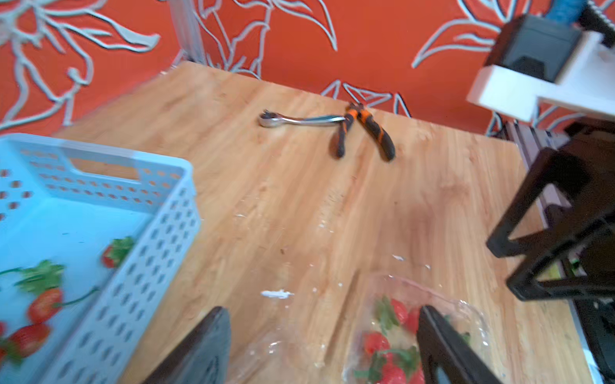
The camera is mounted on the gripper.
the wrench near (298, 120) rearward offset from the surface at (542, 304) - 184 mm
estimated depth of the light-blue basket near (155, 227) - 222 mm
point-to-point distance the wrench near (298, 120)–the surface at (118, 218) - 283 mm
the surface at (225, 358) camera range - 98 mm
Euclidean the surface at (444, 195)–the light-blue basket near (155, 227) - 348 mm
